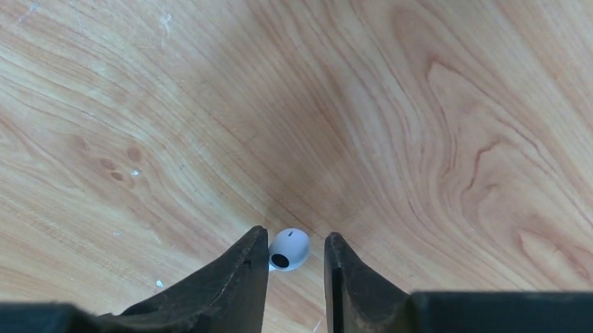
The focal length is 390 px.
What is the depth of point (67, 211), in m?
0.148
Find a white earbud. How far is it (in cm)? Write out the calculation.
Position in the image: (290, 249)
Endpoints: (289, 228), (289, 271)
Span in the image = 271 - 228 = 43 px
Real span: about 1.7 cm
Distance from the camera = focal length * real span / span in the image = 390 * 1.7 / 43 = 15.4 cm
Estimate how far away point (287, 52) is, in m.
0.128
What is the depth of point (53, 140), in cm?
13.6
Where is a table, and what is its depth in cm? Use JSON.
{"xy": [492, 137], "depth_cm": 14.5}
